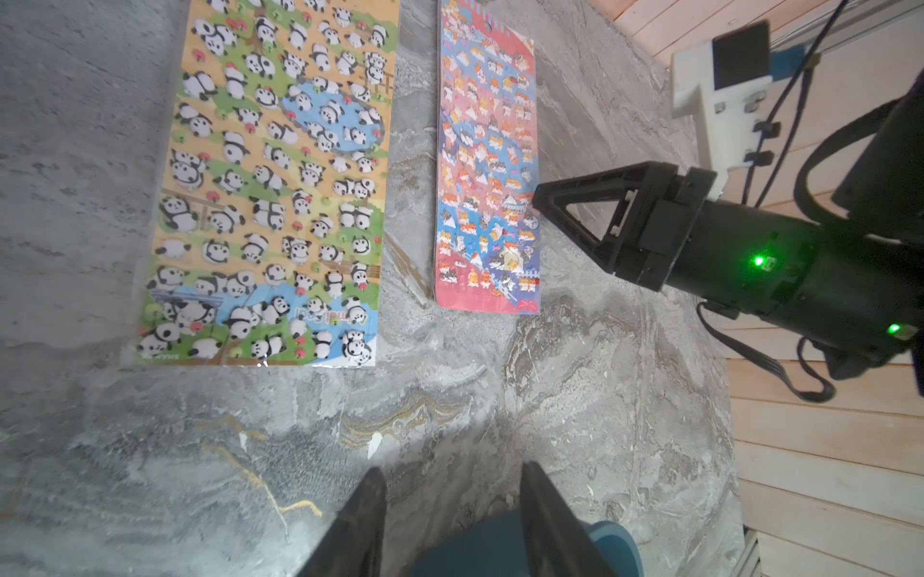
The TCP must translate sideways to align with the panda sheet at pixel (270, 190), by 9 centimetres left.
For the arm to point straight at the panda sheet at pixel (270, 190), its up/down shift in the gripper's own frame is 6 centimetres up.
